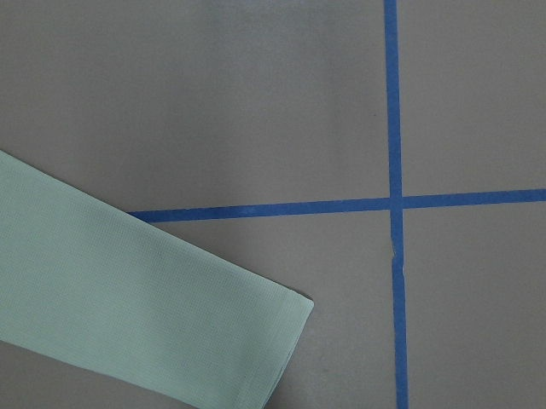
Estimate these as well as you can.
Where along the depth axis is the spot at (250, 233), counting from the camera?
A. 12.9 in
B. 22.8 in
A
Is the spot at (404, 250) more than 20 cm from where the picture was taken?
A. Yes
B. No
A
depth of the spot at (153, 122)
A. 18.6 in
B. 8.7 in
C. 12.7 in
C
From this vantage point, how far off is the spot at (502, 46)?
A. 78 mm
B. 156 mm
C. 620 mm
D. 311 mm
D
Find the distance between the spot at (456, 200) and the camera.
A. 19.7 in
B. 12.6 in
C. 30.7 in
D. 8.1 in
B
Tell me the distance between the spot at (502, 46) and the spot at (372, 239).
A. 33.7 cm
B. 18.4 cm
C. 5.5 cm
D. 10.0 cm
B
